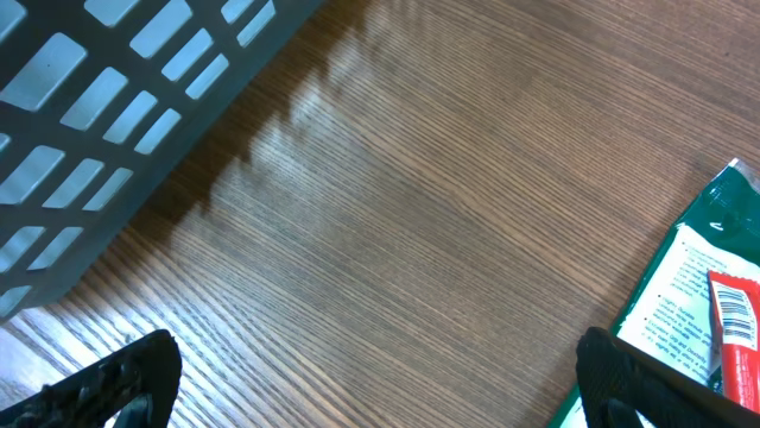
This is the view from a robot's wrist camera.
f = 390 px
> Hey, is the red tissue packet at [734, 291] within 30 centimetres of your fingertips right now?
[1] Yes
[2] No
[1]
